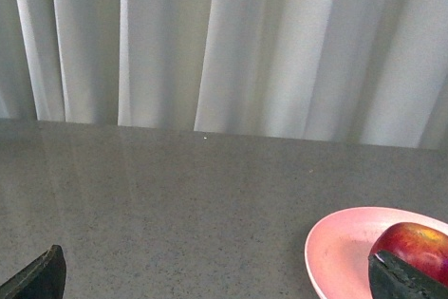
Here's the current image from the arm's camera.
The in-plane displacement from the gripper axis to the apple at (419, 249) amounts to 8.7 inches right and 6.5 inches down.
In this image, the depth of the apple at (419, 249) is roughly 14.1 inches.
